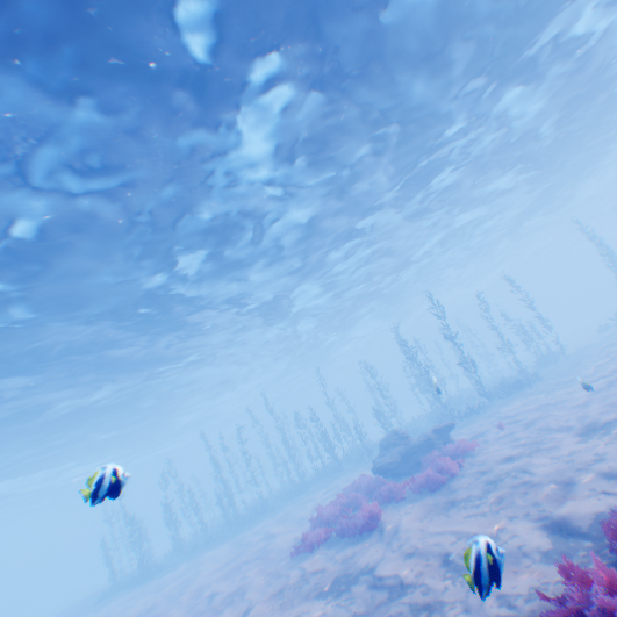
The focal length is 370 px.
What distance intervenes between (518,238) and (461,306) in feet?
106

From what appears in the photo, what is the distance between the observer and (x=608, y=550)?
16.0ft

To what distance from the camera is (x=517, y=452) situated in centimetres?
1091

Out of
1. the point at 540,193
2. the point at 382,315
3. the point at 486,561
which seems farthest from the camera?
the point at 382,315

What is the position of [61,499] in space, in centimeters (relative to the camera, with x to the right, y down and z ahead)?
(-3912, 3028, 6153)

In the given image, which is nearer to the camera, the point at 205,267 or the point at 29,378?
the point at 205,267

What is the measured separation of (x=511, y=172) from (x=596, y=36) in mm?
9716

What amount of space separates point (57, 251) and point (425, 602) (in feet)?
48.6

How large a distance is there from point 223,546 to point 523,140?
1185 inches

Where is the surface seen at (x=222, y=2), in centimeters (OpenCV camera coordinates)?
(-198, -714, 880)

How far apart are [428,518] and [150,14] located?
45.1 feet

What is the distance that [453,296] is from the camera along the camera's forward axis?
197 feet

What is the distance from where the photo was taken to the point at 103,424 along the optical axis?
3527cm

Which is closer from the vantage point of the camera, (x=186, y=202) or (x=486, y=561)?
(x=486, y=561)

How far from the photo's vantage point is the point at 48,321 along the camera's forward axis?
1711cm

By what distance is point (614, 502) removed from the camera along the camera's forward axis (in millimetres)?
5865

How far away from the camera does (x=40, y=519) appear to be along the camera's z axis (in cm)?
7184

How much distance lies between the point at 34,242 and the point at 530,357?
45156mm

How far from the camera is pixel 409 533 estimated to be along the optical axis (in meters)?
9.19

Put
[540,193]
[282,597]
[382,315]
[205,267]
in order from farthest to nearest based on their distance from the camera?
[382,315] > [540,193] > [205,267] > [282,597]

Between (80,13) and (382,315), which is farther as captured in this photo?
(382,315)

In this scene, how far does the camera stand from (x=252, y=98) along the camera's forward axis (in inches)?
448

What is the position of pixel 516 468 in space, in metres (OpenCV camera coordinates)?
(5.59, 4.29, 9.66)
